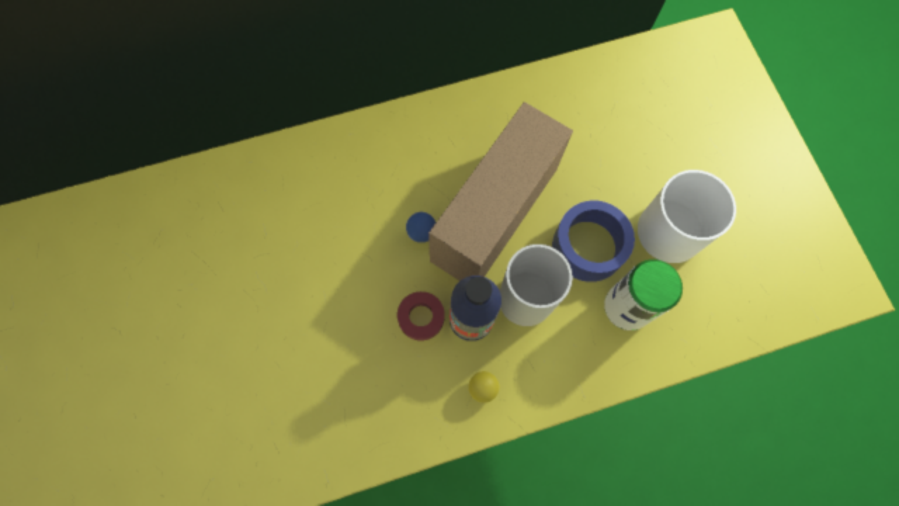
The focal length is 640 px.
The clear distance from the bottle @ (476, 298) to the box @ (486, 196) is 0.01 m.
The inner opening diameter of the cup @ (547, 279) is 0.07 m.
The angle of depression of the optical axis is 72 deg.
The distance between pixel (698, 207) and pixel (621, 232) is 0.13 m.
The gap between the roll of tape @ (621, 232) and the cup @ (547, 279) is 0.03 m.
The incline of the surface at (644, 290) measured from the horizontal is 1 deg.
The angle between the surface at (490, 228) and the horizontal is 0 deg.
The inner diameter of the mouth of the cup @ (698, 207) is 0.09 m.
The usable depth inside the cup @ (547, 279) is 0.11 m.
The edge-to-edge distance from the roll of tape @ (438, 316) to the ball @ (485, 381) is 0.07 m.
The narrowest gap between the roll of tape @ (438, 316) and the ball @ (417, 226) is 0.07 m.
